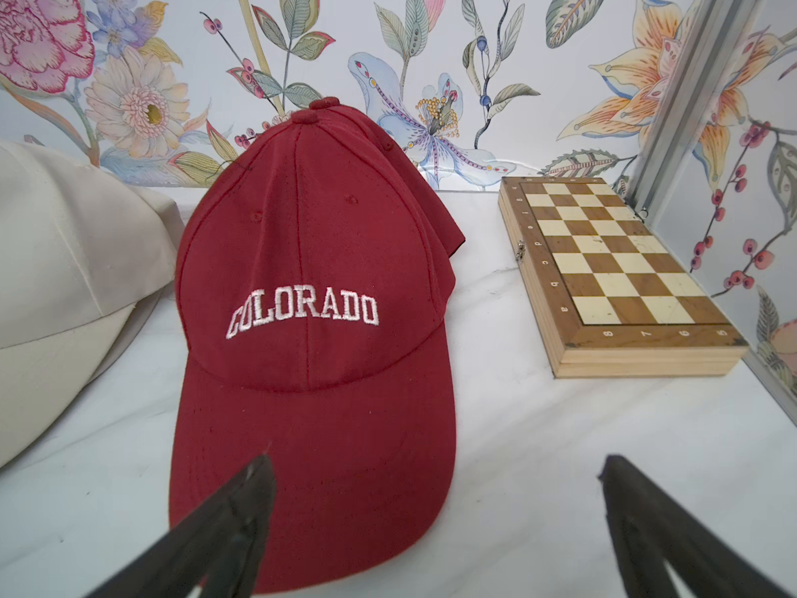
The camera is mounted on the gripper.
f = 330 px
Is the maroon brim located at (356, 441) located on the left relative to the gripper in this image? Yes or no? yes
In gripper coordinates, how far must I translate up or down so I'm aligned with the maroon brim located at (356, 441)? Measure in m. down by 0.056 m
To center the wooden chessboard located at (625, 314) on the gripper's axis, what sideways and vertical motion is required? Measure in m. right by 0.130 m, down by 0.032 m
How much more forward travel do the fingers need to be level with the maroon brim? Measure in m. 0.058 m
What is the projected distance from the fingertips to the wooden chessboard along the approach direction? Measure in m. 0.139 m
